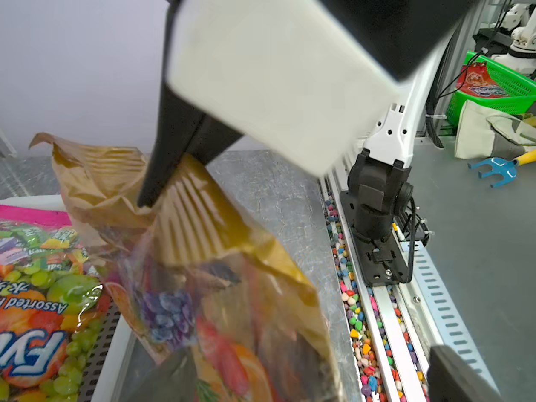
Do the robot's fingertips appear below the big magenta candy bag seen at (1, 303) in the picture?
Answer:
Yes.
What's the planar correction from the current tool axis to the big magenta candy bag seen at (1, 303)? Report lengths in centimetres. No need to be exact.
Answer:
Go 28 centimetres left and 11 centimetres down.
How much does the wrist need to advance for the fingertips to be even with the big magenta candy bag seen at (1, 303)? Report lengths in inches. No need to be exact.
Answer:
5 inches from the fingertips.
